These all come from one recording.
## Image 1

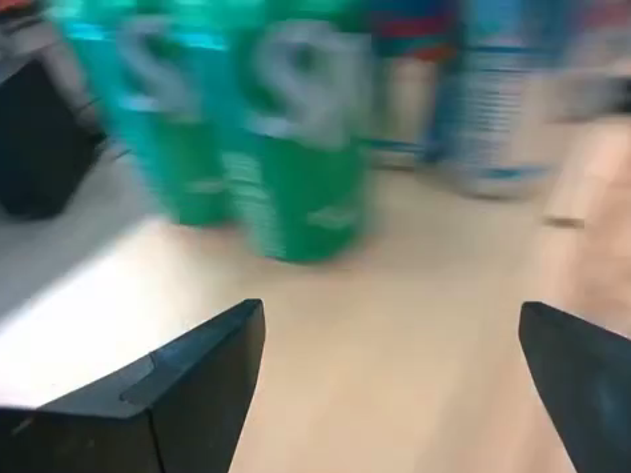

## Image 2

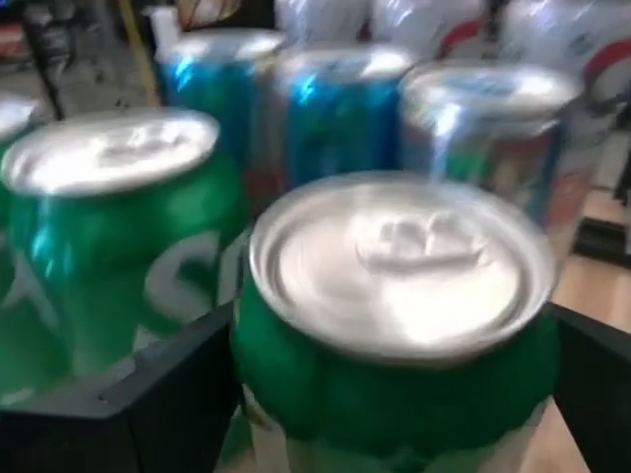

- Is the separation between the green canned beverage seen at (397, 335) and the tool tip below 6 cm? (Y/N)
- Y
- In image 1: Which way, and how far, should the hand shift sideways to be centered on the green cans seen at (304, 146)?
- left by 3.0 cm
